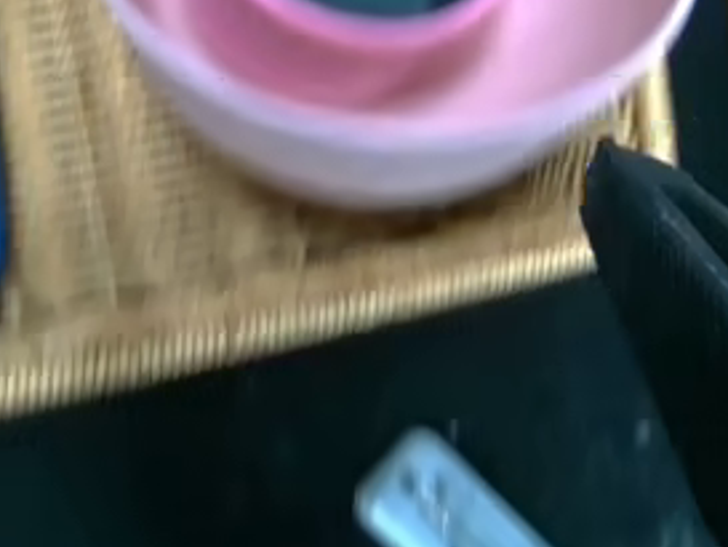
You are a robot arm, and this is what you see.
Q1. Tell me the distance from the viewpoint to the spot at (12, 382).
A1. Approx. 0.200 m.

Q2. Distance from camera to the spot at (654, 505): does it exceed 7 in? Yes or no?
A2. Yes.

